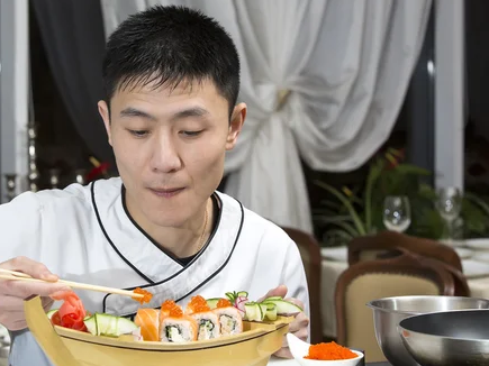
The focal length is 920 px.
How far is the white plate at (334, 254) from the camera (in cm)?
419.9
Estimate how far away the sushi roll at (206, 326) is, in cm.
124.2
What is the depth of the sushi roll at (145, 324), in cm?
120.4
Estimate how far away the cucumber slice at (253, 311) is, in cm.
133.5
